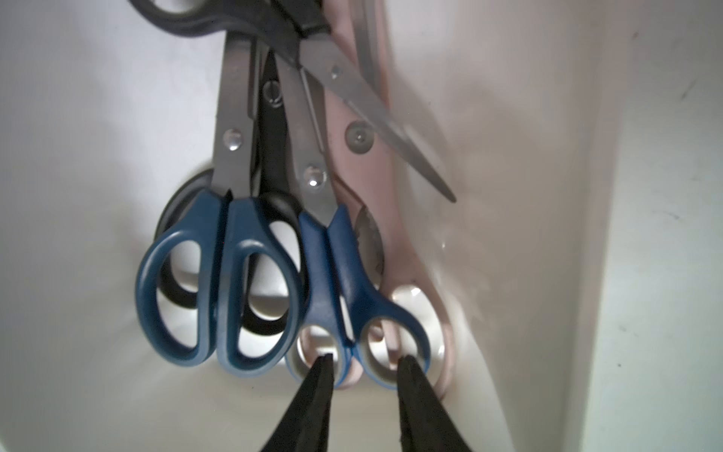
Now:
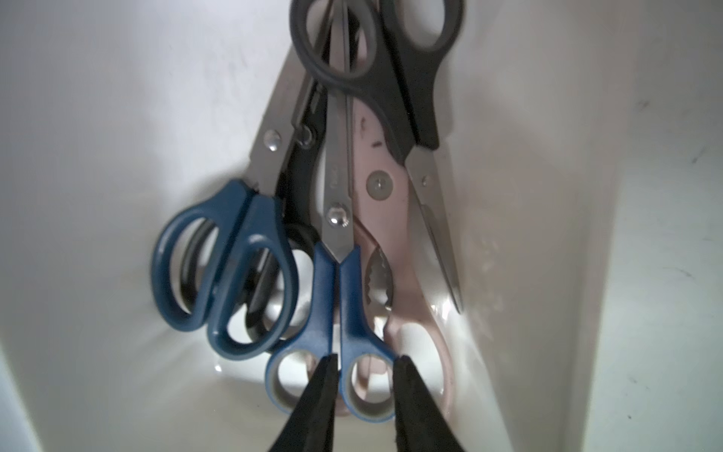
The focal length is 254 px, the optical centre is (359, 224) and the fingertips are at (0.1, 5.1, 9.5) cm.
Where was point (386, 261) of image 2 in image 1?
[373, 221]
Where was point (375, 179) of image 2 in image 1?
[354, 131]
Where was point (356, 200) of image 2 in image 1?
[333, 159]
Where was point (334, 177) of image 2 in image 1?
[307, 137]
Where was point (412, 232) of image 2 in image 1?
[397, 183]
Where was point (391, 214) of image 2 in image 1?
[375, 167]
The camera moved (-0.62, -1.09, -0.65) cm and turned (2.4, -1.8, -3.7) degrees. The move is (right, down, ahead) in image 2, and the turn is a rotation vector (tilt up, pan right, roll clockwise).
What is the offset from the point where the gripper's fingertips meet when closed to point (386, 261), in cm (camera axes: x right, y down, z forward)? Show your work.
Match in image 1: (373, 221)
Lens distortion: small, but non-square pixels can throw off triangulation
Depth ≈ 10.2 cm
Right of the camera = (x − centre x) × depth ÷ focal length = (386 − 359) × 10.2 ÷ 254 = 1.1 cm
Down from the camera = (y − centre y) × depth ÷ focal length = (261 − 224) × 10.2 ÷ 254 = 1.5 cm
From the fingertips = (right, down, depth) − fingertips = (1.1, 1.5, 10.2) − (0.1, 5.1, 9.5) = (1.0, -3.6, 0.7) cm
Between the fingers? no
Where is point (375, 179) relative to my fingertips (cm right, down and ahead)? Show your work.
Match in image 1: (354, 131)
Lens distortion: small
Without the rotation = (354, 131) rotated by (-2.4, 1.8, 3.7) degrees = (368, 143)
Disparity in y = 143 − 179 = -36 px
Pixels from centre = 143 − 224 = -81 px
Depth = (focal length × move down − pixels from centre × move ahead) ÷ disparity = (254 × (-1.09) − (-81) × (-0.65)) ÷ (-36) = (-276.86 − 52.65) ÷ (-36) = -329.51 ÷ (-36) = 9.2 cm
Right of the camera = (x − centre x) × depth ÷ focal length = (375 − 359) × 9.2 ÷ 254 = 0.6 cm
Down from the camera = (y − centre y) × depth ÷ focal length = (179 − 224) × 9.2 ÷ 254 = -1.6 cm
From the fingertips = (right, down, depth) − fingertips = (0.6, -1.6, 9.2) − (0.1, 5.1, 9.5) = (0.5, -6.7, -0.3) cm
Between the fingers? no
